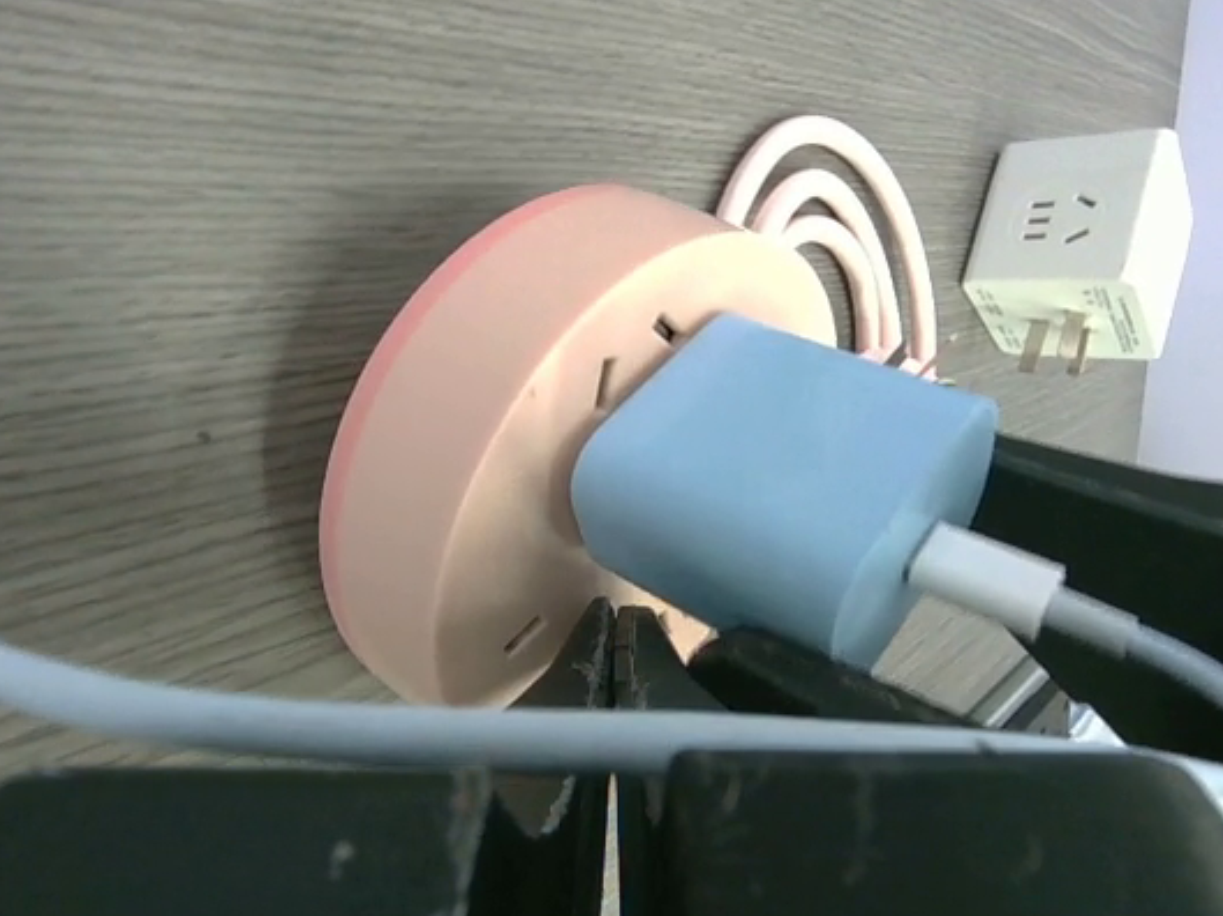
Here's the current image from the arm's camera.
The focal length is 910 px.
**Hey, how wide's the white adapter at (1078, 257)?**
8.1 cm.

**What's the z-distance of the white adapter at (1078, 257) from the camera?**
30.4 cm.

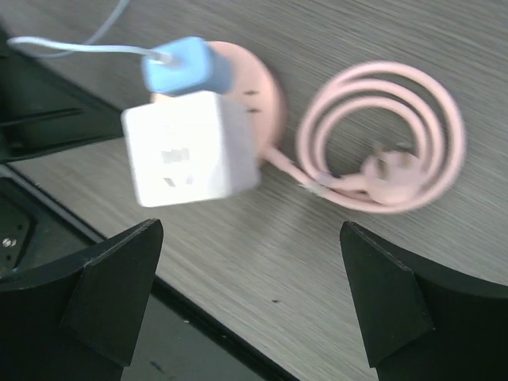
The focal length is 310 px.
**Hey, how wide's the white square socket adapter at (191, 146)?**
5.7 cm.

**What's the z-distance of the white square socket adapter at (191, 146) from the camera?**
16.9 cm.

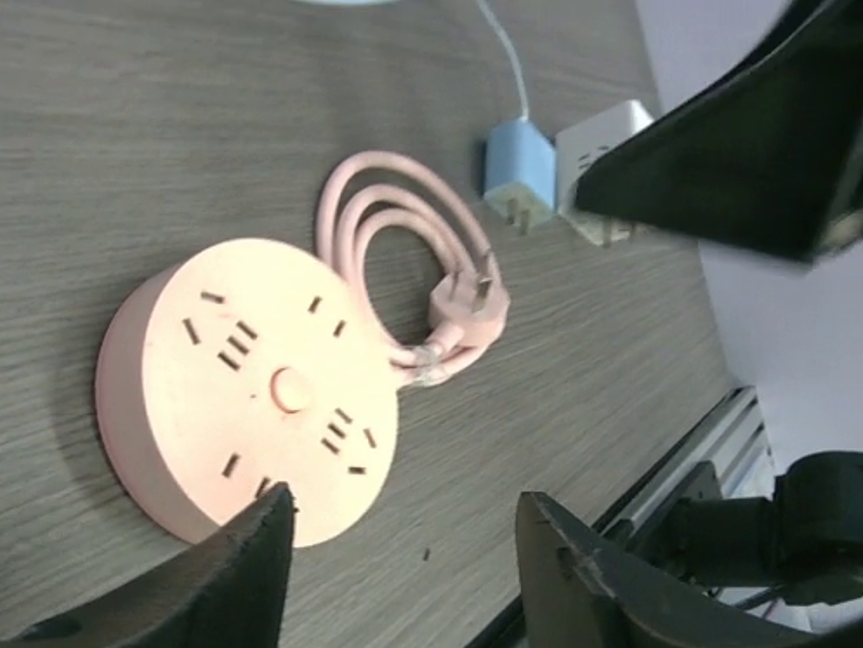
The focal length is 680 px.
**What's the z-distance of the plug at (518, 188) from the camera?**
37.0 cm.

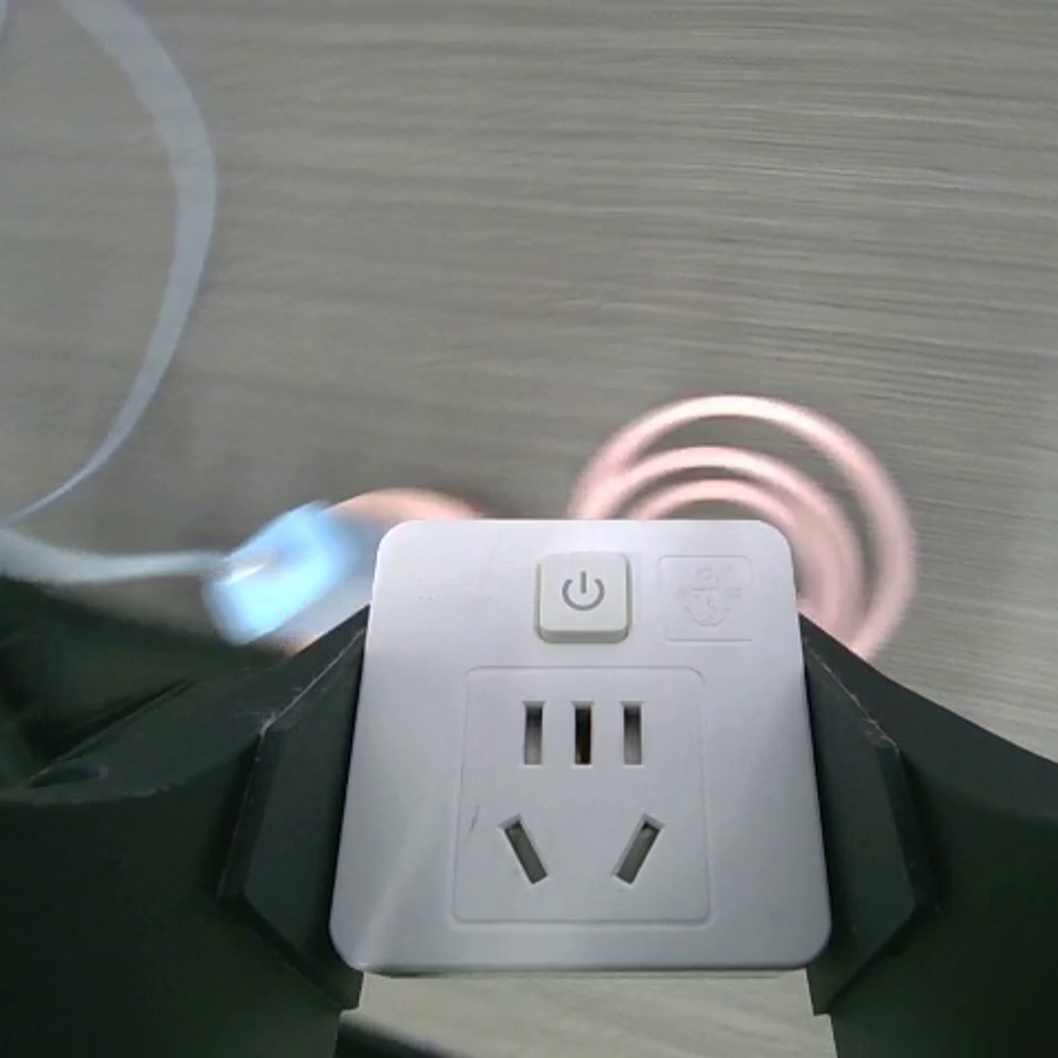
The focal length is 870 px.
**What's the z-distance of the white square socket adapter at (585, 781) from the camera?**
10.8 cm.

